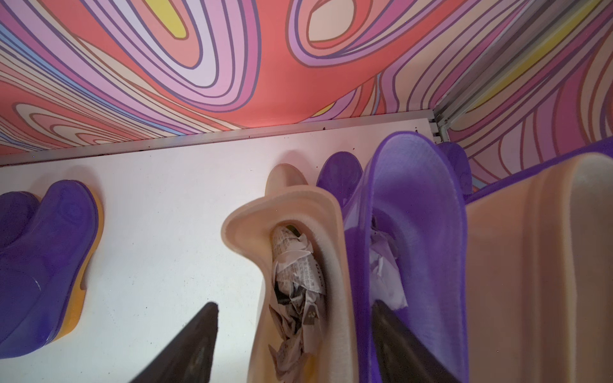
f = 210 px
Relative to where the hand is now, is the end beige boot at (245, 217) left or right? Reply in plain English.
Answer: With the gripper as reference, the end beige boot at (245, 217) sits to the left.
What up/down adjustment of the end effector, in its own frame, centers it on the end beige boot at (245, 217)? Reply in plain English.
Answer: For the arm to point straight at the end beige boot at (245, 217), its up/down shift in the gripper's frame is 2.2 centimeters up.
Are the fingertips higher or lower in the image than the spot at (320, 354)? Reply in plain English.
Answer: In the image, the fingertips appear higher than the spot at (320, 354).
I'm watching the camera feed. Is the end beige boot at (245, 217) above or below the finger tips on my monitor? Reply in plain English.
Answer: In the picture, the end beige boot at (245, 217) is above the finger tips.
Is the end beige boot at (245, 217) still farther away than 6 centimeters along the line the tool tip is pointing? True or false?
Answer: False.
